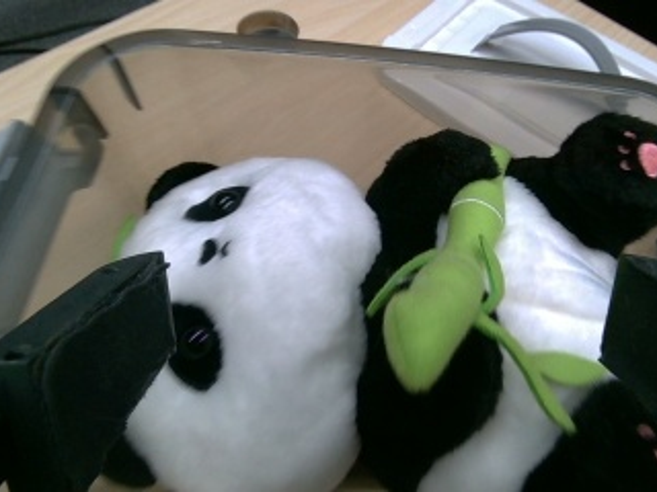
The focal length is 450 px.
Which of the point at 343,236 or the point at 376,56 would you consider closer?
the point at 343,236

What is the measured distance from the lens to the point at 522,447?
5.00 inches

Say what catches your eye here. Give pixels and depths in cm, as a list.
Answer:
- panda (261, 285): 13.0 cm
- green plush sprig (446, 308): 10.3 cm

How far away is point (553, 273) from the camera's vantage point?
0.146m

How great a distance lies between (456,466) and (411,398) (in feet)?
0.086

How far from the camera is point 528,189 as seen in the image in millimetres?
171

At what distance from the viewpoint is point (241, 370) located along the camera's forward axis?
0.129 meters

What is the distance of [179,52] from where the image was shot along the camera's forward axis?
0.539 feet

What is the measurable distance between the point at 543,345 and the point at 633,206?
0.060 metres

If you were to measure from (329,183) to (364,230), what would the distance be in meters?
0.022

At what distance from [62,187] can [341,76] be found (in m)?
0.106

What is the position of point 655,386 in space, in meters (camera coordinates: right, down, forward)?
(0.057, 0.025, 0.075)

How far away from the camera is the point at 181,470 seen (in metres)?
0.133

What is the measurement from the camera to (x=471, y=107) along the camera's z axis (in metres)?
0.177

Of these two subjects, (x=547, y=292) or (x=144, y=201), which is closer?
(x=547, y=292)

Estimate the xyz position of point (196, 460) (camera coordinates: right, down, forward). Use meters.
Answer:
(-0.039, 0.063, 0.132)

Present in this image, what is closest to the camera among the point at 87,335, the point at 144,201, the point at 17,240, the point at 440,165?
the point at 87,335

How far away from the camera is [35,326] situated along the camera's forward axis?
0.065m
